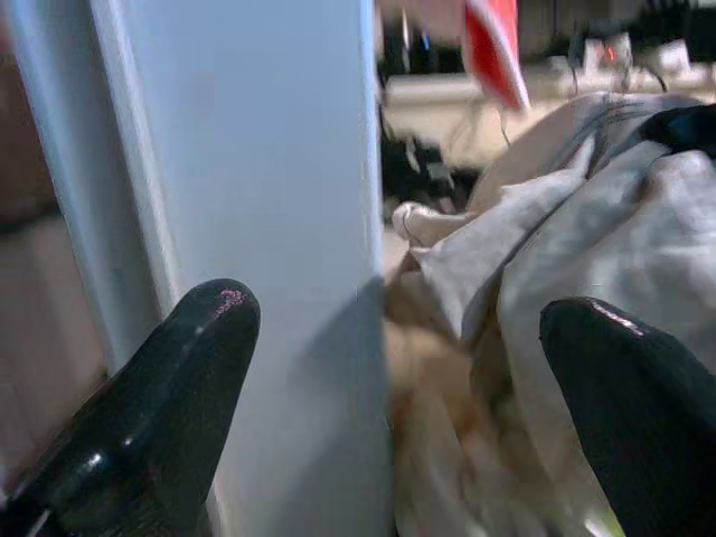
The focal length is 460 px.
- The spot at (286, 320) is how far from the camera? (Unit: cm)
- 32.2 centimeters
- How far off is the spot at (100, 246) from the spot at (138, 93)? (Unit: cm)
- 9.5 centimeters
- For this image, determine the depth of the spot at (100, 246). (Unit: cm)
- 27.6 centimeters
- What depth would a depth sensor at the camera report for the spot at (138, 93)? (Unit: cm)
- 25.6 centimeters
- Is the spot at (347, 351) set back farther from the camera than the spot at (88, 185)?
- yes
